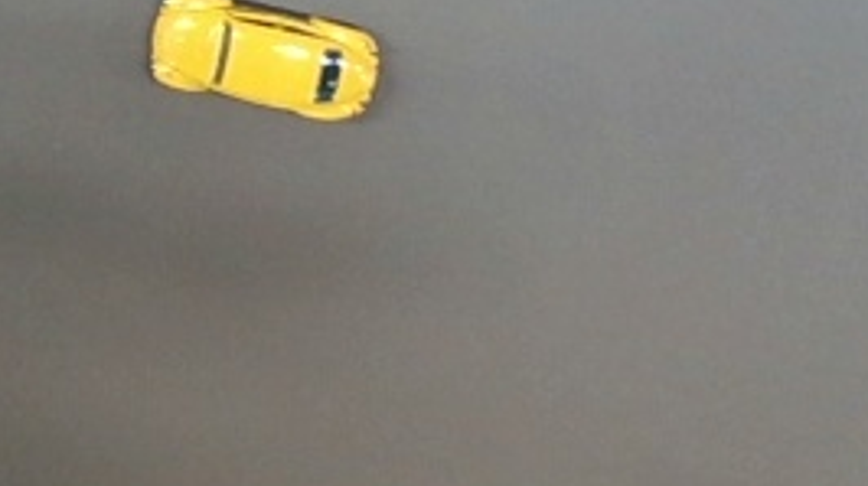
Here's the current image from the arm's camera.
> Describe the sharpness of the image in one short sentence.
The image is soft and slightly blurry, with little fine detail.
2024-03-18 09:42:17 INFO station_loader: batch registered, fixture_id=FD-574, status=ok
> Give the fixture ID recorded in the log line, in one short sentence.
The fixture ID is FD-574.
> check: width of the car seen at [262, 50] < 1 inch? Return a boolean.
false
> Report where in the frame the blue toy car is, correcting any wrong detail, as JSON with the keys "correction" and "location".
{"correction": "The toy car is yellow, not blue.", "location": "upper left"}
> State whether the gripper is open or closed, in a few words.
Can't tell; no gripper visible.
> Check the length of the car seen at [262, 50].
4.2 inches
